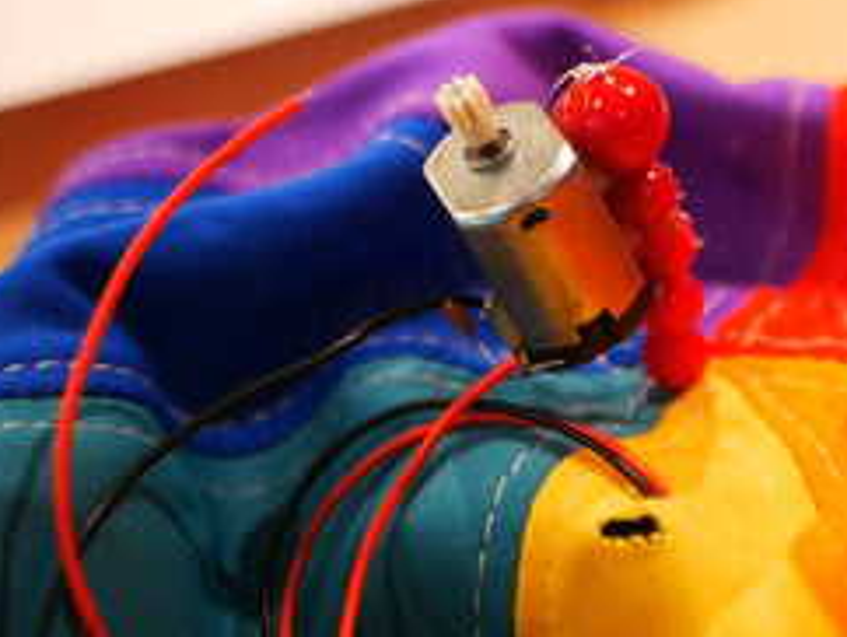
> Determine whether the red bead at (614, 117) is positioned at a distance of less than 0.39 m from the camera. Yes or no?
Yes
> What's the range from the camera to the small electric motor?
0.168 m
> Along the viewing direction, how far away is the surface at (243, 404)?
0.206 m
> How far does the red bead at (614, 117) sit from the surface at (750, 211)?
0.056 m
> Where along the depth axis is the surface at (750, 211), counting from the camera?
0.229 m
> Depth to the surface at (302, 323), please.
0.211 m
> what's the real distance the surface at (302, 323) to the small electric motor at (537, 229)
0.056 m
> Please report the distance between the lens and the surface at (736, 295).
0.224 m
